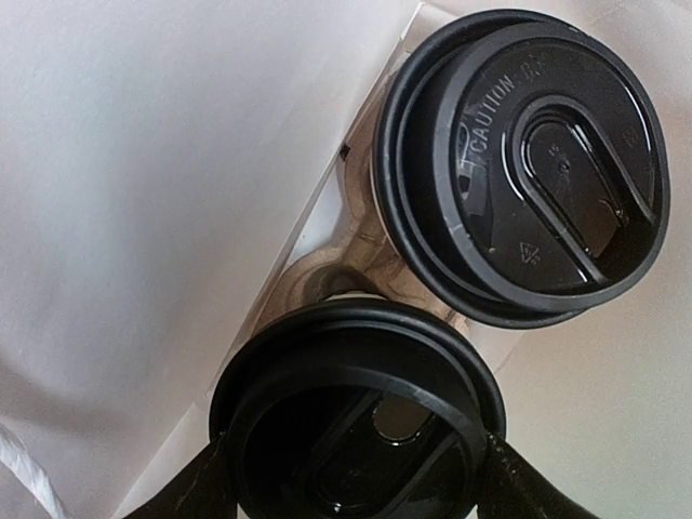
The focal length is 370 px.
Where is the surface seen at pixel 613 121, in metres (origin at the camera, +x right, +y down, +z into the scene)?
(0.079, -0.044, 0.085)

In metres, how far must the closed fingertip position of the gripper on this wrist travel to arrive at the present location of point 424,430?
0.023

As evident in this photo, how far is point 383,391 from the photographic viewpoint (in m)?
0.083

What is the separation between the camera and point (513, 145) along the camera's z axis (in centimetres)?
8.7

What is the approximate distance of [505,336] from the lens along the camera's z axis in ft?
0.668

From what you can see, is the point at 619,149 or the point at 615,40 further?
the point at 615,40

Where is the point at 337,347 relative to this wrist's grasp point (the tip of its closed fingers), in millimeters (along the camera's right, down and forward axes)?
(-4, -34, -10)

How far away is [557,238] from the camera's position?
91 millimetres

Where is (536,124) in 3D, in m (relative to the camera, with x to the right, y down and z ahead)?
(0.051, -0.039, 0.087)

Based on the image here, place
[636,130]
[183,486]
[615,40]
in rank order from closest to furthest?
[183,486], [636,130], [615,40]

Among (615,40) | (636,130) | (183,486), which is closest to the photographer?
(183,486)

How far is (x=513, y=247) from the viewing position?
9.2 centimetres

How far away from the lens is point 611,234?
3.67 inches

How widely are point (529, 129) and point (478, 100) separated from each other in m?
0.017

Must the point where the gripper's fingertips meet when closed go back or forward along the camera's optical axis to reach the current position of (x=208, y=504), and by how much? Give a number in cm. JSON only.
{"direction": "back", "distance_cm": 2.2}

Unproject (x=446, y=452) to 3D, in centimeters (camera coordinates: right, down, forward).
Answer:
(2.3, 4.6, 8.0)

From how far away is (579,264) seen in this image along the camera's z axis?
91 millimetres

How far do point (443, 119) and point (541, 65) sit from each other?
0.114ft

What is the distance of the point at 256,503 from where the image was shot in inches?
3.31

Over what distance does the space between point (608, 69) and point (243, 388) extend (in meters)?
0.139

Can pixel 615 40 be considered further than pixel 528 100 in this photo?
Yes

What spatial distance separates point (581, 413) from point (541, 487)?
0.172 meters

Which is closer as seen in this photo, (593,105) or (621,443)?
(593,105)

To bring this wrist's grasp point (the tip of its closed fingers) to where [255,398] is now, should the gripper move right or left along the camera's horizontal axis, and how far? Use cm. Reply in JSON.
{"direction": "left", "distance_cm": 2.4}

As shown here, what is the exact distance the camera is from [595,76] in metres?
0.081

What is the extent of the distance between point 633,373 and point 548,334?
0.231 ft

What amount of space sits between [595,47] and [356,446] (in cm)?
13.2
